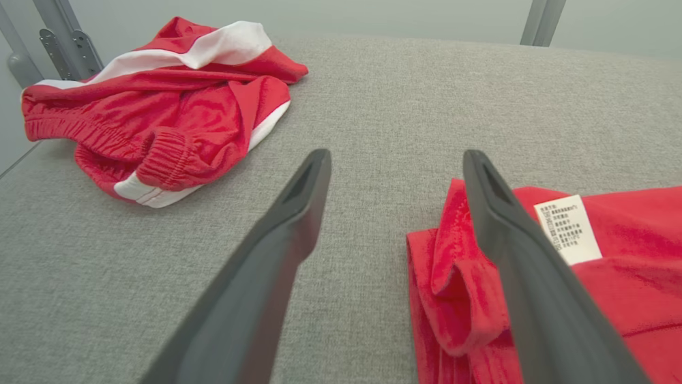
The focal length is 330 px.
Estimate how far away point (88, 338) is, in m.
0.14
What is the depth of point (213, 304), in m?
0.06
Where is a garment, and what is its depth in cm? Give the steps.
Location: (166, 117)
Edge pixels: (75, 157), (286, 57)
Span in the image = sqrt((286 - 75)^2 + (157 - 57)^2) = 233 px
True span: about 16.1 cm
Distance = focal length * true span / span in the image = 330 * 16.1 / 233 = 22.8 cm
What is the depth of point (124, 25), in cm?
68.9
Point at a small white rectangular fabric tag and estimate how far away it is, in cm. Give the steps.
Location: (560, 213)
Edge pixels: (556, 200), (578, 261)
Span in the image = sqrt((578 - 556)^2 + (261 - 200)^2) = 65 px
True span: about 3.0 cm
Distance = focal length * true span / span in the image = 330 * 3.0 / 65 = 15.2 cm
